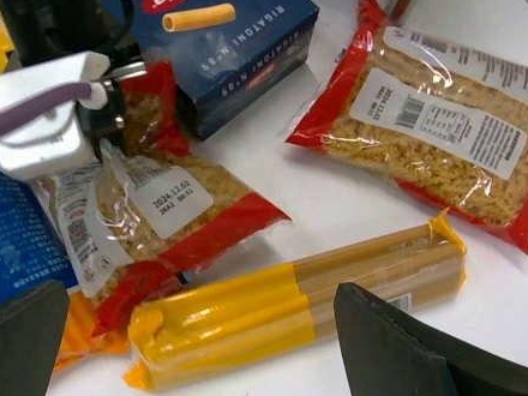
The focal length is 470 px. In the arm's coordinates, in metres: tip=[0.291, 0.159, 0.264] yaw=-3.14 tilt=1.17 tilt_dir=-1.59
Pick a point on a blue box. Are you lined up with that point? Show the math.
Blue box: pixel (231, 31)
Where the gripper would land if lowered straight down: (199, 342)
Error right in the picture ≈ 0.022 m
Error up in the picture ≈ 0.248 m
Picture right, in the arm's axes = (cos(yaw), sin(yaw)) = (cos(-3.14), sin(-3.14)) = (-1.000, -0.002)
Picture up, in the arm's axes = (-sin(yaw), cos(yaw)) = (0.002, -1.000)
Move = error right × picture right + error up × picture up = 0.022 × (-1.000, -0.002) + 0.248 × (0.002, -1.000) = (-0.022, -0.248) m
New position = tip + move = (0.291, 0.159) + (-0.022, -0.248) = (0.269, -0.089) m
Length of the move = √((-0.022)² + (-0.248)²) = 0.249 m
Lined up (within 0.02 m)? 0.249 ≥ 0.02, so no
